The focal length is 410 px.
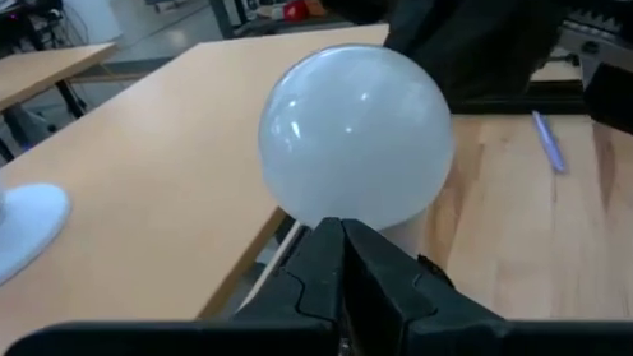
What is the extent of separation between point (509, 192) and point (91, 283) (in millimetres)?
511

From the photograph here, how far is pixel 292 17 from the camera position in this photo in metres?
2.692

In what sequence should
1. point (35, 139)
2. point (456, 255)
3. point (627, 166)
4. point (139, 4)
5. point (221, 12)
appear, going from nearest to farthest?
point (456, 255)
point (627, 166)
point (35, 139)
point (221, 12)
point (139, 4)

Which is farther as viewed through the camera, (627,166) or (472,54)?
(627,166)

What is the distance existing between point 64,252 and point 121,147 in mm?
294

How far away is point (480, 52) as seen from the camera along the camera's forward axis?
0.510ft

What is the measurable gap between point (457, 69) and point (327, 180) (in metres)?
0.077

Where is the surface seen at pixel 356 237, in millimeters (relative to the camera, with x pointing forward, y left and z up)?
(91, -9, -13)

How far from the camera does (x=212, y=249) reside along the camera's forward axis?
1.652ft

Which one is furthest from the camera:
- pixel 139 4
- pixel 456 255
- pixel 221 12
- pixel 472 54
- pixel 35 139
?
pixel 139 4

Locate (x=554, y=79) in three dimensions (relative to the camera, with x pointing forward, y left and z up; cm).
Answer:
(63.2, -36.2, 15.0)

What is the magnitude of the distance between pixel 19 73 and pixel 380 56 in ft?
5.494

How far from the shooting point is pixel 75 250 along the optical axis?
1.840 feet

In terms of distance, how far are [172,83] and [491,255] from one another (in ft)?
2.997

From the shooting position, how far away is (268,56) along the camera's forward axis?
106.1 centimetres

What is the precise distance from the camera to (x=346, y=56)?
0.415 feet

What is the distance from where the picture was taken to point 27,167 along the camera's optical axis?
83.0 cm

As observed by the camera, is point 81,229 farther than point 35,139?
No

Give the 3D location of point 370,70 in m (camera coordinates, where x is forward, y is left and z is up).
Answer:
(0.122, -0.016, 0.032)

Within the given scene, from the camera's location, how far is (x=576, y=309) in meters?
0.353

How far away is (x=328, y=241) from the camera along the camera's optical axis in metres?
0.088

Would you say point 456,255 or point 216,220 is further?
point 216,220

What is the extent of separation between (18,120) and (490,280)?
64.41 inches
